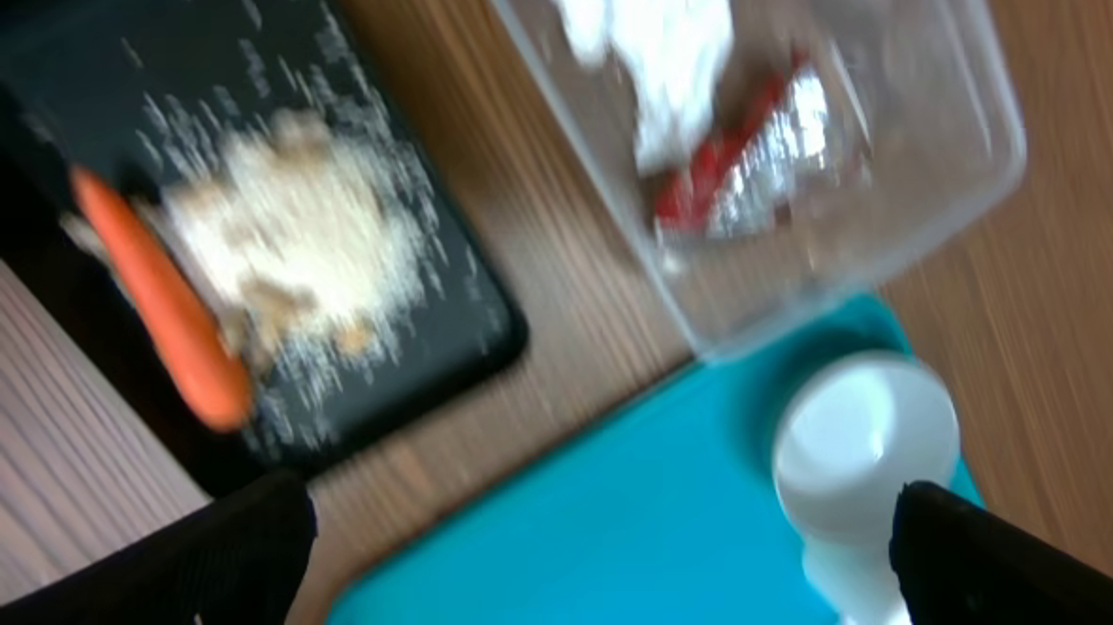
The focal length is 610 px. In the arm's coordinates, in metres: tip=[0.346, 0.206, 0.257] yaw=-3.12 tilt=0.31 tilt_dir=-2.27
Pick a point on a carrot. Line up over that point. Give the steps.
Carrot: pixel (170, 305)
Spot straight below the gripper: (506, 245)
Offset right in the image ≈ -0.167 m
Offset up in the image ≈ -0.022 m
Image right, in the arm's axes = (cos(yaw), sin(yaw)) = (cos(-3.12), sin(-3.12)) = (-1.000, -0.022)
Image up, in the arm's axes = (-sin(yaw), cos(yaw)) = (0.022, -1.000)
Move = offset right × image right + offset up × image up = -0.167 × (-1.000, -0.022) + (-0.022) × (0.022, -1.000) = (0.167, 0.026) m
Goal = tip + move = (0.346, 0.206) + (0.167, 0.026) = (0.513, 0.232) m
Distance to move = √(0.167² + 0.026²) = 0.169 m
Lined up already (within 0.02 m)? 0.169 ≥ 0.02, so no
